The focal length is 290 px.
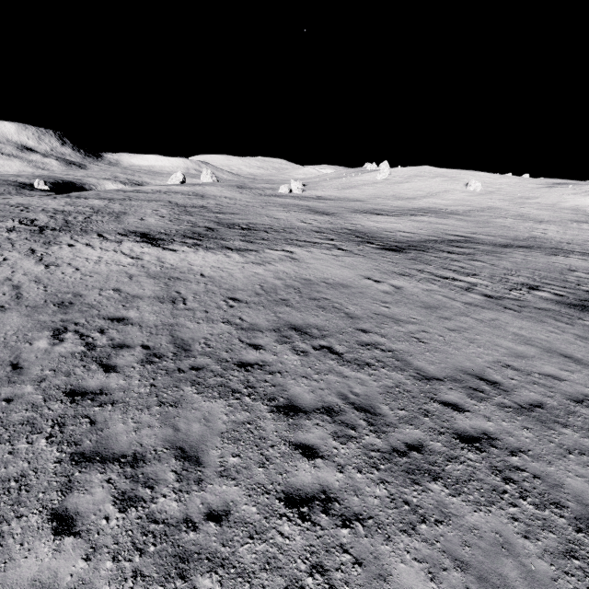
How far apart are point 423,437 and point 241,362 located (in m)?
5.09

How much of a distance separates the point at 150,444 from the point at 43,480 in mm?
1694

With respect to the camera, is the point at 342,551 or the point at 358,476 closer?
the point at 342,551

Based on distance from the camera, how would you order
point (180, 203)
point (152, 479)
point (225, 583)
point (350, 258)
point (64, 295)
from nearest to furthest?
point (225, 583), point (152, 479), point (64, 295), point (350, 258), point (180, 203)

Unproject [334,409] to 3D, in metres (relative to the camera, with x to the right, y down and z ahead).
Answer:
(0.98, 2.80, 7.19)

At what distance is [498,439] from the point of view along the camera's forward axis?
6.62m

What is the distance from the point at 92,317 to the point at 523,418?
13619mm

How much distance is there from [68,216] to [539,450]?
3772cm

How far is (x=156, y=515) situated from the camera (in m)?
4.75

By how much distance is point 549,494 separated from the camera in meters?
5.48

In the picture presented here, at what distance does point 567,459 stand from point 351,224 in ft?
109

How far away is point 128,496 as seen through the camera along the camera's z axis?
500 cm

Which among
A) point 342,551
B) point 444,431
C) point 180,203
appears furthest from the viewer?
point 180,203

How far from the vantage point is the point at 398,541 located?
15.1 ft

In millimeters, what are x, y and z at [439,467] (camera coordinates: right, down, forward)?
(2886, 3454, 5863)

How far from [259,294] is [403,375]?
24.6 ft

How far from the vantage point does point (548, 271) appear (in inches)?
838

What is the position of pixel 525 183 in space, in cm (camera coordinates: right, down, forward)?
(5445, -2619, 6956)

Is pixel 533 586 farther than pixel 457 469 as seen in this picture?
No

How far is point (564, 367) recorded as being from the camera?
31.3ft

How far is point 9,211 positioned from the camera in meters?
29.5

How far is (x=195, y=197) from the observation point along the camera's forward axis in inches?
2195

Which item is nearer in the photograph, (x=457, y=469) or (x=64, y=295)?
(x=457, y=469)
